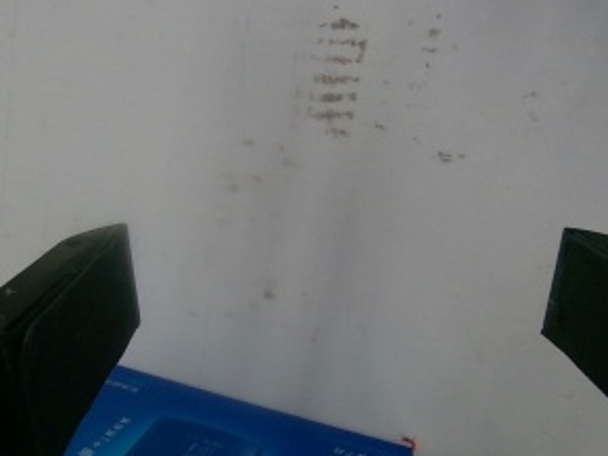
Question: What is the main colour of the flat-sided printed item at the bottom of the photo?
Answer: Blue

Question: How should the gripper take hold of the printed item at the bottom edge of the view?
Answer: Gently, by its opposite edges

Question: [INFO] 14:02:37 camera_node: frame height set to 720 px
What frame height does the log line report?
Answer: The log line reports a frame height of 720 px.

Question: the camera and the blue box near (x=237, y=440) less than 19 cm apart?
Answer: nope

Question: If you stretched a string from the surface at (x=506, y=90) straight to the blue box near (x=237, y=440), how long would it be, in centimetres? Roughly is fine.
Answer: 26 cm

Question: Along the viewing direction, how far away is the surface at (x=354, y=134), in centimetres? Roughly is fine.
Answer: 29 cm

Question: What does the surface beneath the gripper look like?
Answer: It is a flat, whitish surface with brown marks and smudges on it.

